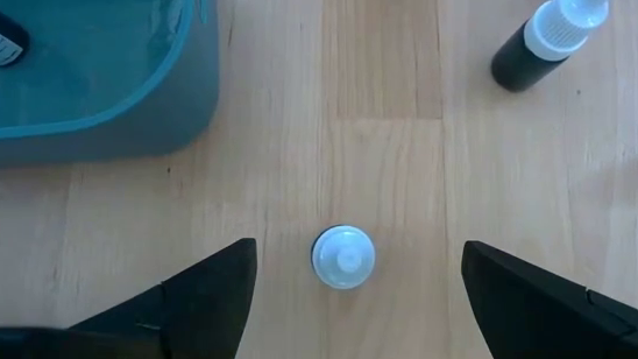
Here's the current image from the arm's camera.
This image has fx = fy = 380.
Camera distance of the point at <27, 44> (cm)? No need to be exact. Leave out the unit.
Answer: 15
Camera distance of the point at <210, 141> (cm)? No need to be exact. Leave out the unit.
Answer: 14
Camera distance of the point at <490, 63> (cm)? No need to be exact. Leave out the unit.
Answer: 15
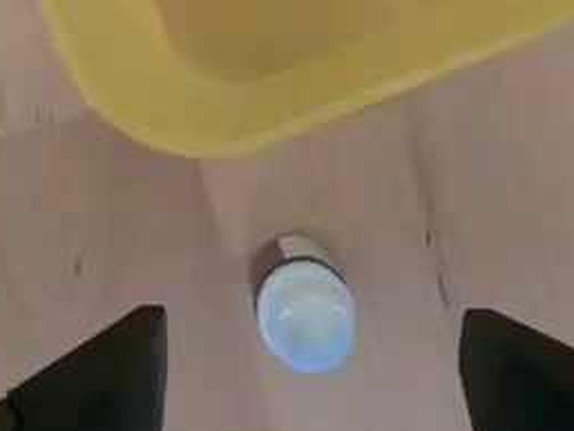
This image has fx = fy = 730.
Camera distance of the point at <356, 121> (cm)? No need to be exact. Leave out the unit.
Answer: 16
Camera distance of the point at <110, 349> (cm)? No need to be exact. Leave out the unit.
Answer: 9
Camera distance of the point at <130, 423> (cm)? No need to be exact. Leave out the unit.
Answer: 8
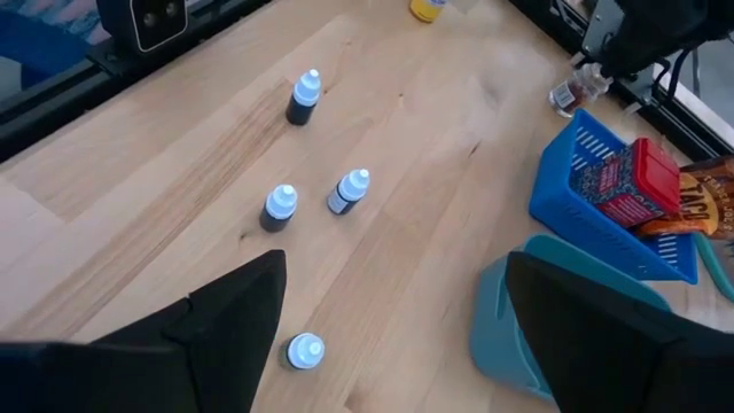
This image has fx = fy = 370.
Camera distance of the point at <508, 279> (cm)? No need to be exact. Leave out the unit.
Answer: 11
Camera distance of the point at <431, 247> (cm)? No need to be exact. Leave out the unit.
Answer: 29
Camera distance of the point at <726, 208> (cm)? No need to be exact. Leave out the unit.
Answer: 32
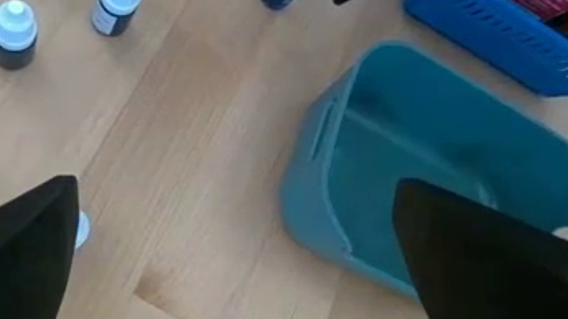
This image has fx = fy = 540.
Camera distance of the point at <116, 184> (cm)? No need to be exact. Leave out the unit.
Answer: 24
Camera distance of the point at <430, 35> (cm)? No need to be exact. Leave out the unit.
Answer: 36
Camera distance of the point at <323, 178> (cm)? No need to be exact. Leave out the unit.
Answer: 23
